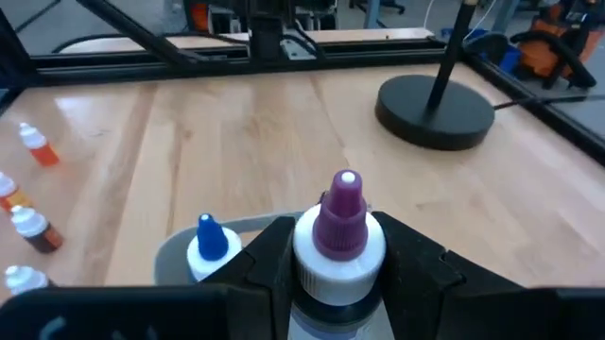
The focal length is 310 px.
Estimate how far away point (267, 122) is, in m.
0.400
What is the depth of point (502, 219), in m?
0.298
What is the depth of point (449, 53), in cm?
36.0
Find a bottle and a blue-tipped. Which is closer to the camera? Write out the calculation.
Bottle: at (34, 140), depth ≈ 30.7 cm
Blue-tipped: at (213, 244), depth ≈ 14.0 cm
Compare the depths: 14.0 < 30.7
Answer: blue-tipped
